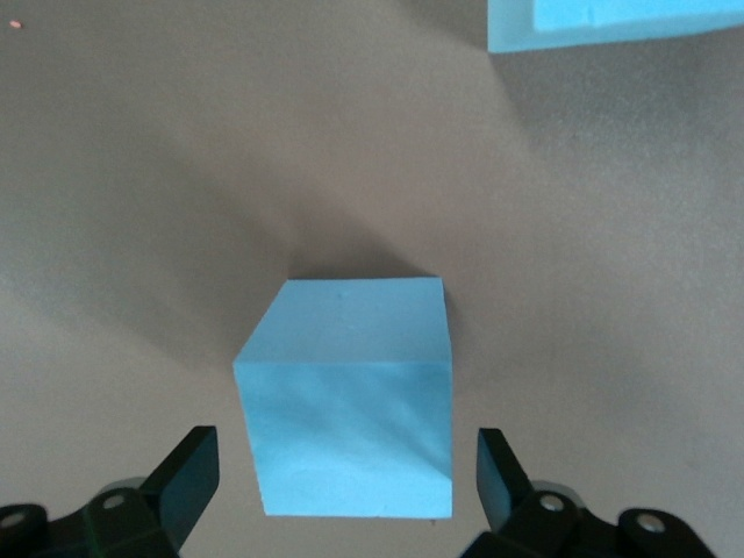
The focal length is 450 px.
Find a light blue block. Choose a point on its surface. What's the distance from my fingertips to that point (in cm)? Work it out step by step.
Where the fingertips would meet: pixel (347, 454), depth ≈ 16.4 cm
Light blue block: pixel (344, 365), depth ≈ 11.8 cm
Ahead = object depth - fingertip depth = 11.8 - 16.4 = -4.6 cm
Right of the fingertips ≈ 0.2 cm
Down from the fingertips ≈ -4.1 cm
Straight-line distance = sqrt(ahead^2 + right^2 + down^2) = sqrt((-4.6)^2 + 0.2^2 + (-4.1)^2) = 6.2 cm
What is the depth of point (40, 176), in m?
0.168
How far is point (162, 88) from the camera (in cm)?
15.2
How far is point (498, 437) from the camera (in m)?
0.142
